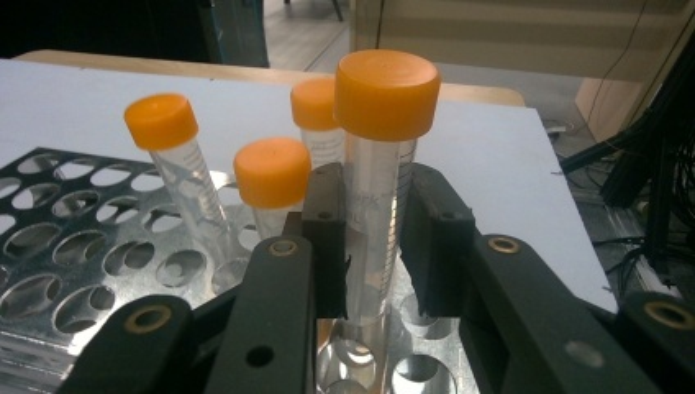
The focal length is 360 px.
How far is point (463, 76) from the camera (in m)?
2.236
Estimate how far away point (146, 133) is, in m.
0.112
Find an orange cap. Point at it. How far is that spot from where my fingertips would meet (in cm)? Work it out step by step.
Where the fingertips would meet: pixel (375, 218), depth: about 11.2 cm
Orange cap: pixel (159, 119), depth: about 11.2 cm
Forward = object depth - fingertip depth = 11.2 - 11.2 = 0.0 cm
Right of the fingertips: about -6.8 cm
Down from the fingertips: about -3.1 cm
Distance = sqrt(forward^2 + right^2 + down^2) = sqrt(0.0^2 + (-6.8)^2 + (-3.1)^2) = 7.5 cm
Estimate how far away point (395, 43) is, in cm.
149.5
